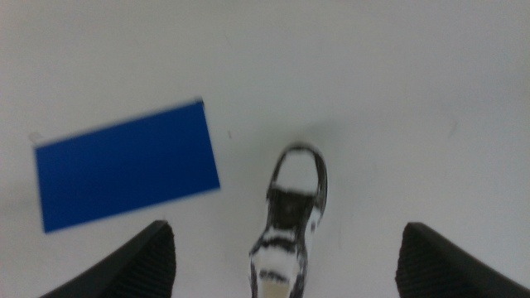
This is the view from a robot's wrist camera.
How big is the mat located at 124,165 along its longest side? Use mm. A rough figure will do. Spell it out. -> one hundred ninety-one millimetres
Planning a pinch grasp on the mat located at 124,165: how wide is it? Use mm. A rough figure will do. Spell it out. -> ninety-four millimetres
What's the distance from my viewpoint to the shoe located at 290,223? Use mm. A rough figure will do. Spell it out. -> two hundred ninety-three millimetres
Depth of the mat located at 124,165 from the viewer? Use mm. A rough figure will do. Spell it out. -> three hundred eighty-nine millimetres
